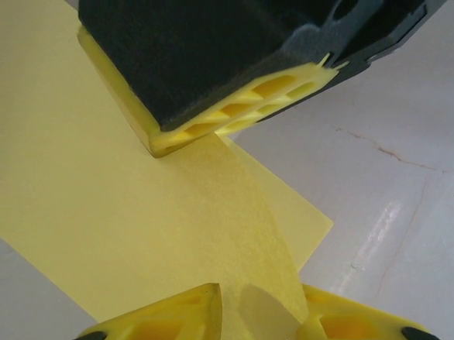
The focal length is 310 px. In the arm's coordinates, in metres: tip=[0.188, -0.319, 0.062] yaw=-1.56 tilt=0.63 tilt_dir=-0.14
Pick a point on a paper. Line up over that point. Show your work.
Paper: at (128, 228)
Going straight down, the gripper lands at: (253, 298)
Gap right in the image ≈ -0.051 m
Gap up in the image ≈ 0.024 m
Image right, in the arm's axes = (cos(yaw), sin(yaw)) = (cos(-1.56), sin(-1.56)) = (0.011, -1.000)
Image up, in the arm's axes = (-sin(yaw), cos(yaw)) = (1.000, 0.011)
Move = gap right × image right + gap up × image up = -0.051 × (0.011, -1.000) + 0.024 × (1.000, 0.011) = (0.023, 0.051) m
Target = tip + move = (0.188, -0.319) + (0.023, 0.051) = (0.211, -0.268) m
Distance to move = √(0.023² + 0.051²) = 0.056 m
Lined up before the move (within 0.02 m)? 0.056 ≥ 0.02, so no
